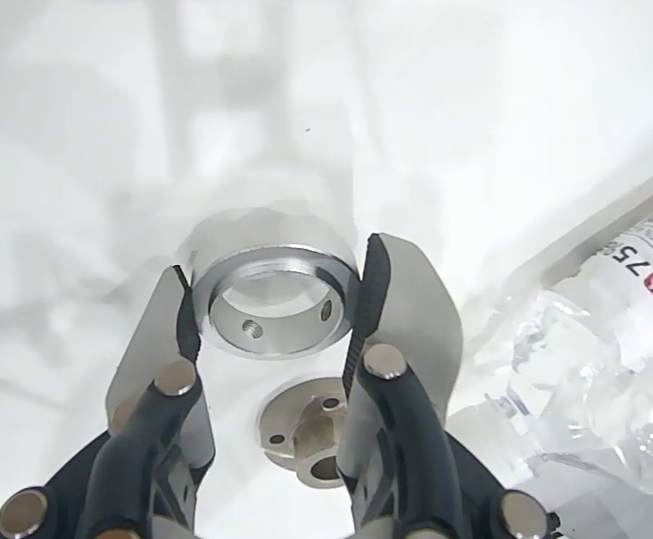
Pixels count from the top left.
the spot at x=213, y=45 z-depth	10.1cm
range to the spot at x=104, y=450	7.1cm
the spot at x=489, y=103 z-depth	12.4cm
the spot at x=632, y=203 observed depth	15.5cm
lens-to-spot at x=159, y=358 distance	9.1cm
